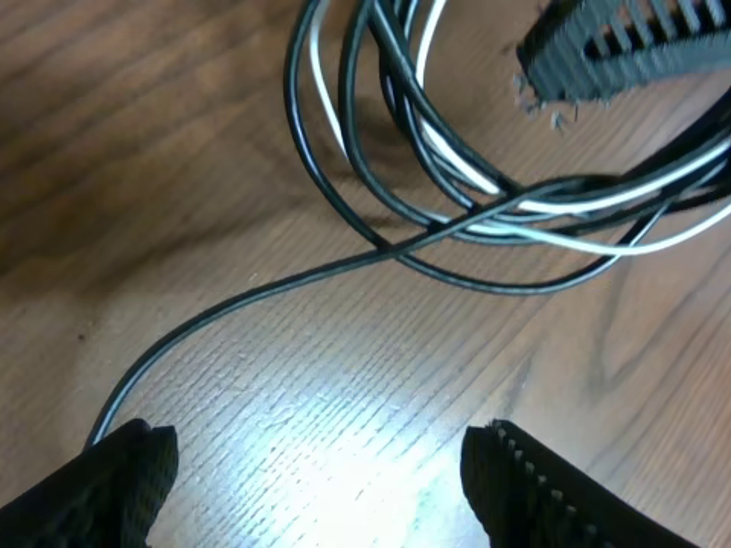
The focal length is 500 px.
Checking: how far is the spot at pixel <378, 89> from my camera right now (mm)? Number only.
228
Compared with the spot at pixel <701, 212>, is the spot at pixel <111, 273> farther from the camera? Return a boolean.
false
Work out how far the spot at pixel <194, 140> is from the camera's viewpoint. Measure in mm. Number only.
195
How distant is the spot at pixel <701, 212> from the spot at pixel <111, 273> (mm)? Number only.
325
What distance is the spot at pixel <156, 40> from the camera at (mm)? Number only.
190
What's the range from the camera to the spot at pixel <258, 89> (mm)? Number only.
206
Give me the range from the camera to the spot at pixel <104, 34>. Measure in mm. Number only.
182
